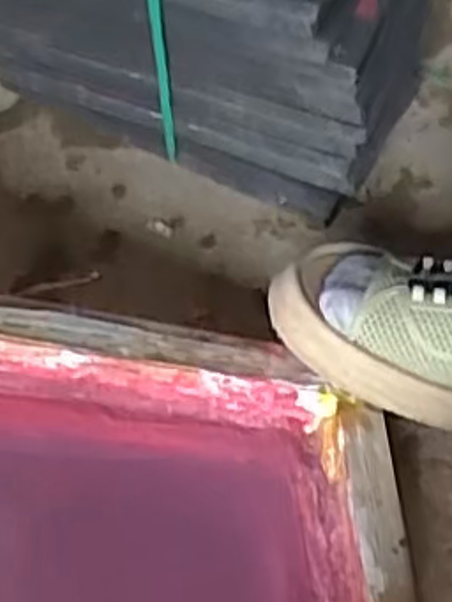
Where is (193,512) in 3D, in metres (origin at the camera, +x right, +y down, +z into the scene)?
(-0.016, 0.107, 0.520)

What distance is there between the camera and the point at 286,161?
65.6 cm

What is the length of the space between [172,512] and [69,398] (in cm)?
7.9

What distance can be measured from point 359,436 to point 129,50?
11.51 inches

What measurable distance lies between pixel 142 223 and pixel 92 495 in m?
0.252

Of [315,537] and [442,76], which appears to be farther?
[442,76]

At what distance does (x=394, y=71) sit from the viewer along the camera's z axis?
71.0 centimetres

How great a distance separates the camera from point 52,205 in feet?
2.387

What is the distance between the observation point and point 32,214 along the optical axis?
734 millimetres

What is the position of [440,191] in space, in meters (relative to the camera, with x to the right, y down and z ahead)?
(0.159, -0.081, 0.717)

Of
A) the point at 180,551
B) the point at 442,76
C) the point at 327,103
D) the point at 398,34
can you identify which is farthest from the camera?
the point at 442,76

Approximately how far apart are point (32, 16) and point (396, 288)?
1.017ft

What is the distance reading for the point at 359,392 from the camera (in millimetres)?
547

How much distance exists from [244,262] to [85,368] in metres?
0.187

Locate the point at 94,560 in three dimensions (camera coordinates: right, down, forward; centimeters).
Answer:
(-6.1, 12.1, 48.4)

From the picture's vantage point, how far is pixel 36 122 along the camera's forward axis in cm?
72.9

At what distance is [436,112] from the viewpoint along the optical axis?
76.4 centimetres

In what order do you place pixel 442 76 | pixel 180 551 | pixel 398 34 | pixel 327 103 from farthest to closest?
1. pixel 442 76
2. pixel 398 34
3. pixel 327 103
4. pixel 180 551

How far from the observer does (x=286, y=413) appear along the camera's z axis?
0.556 meters

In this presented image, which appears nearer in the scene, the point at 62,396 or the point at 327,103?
the point at 62,396

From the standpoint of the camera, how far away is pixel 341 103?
602 mm

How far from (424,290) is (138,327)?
0.507 ft
